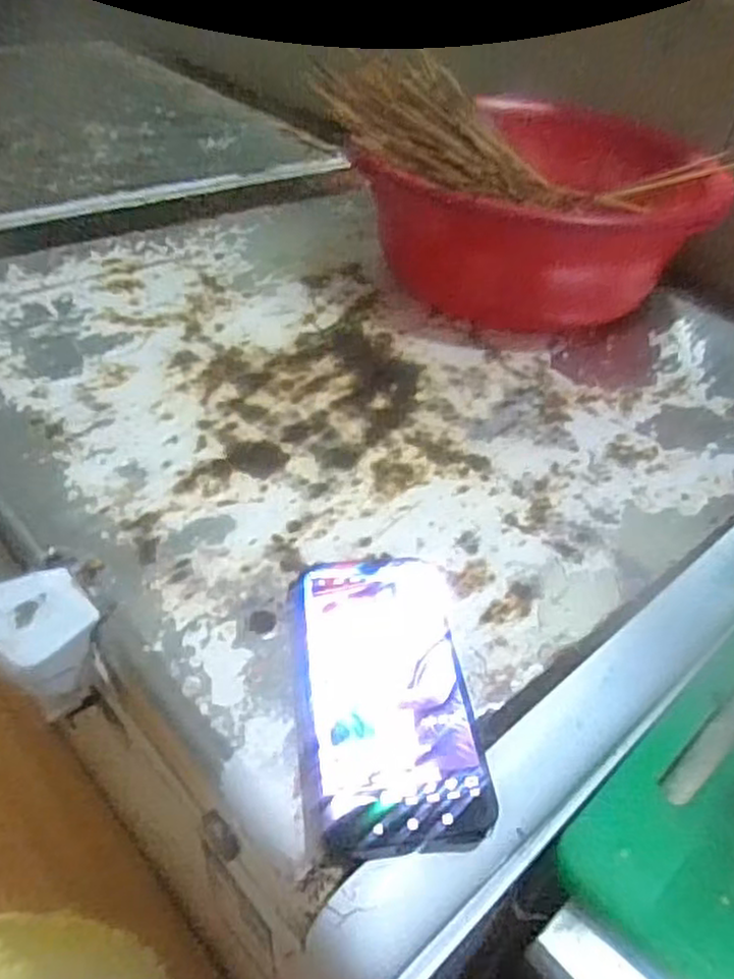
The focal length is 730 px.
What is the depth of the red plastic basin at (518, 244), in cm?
75.9
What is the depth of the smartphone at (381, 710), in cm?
36.7
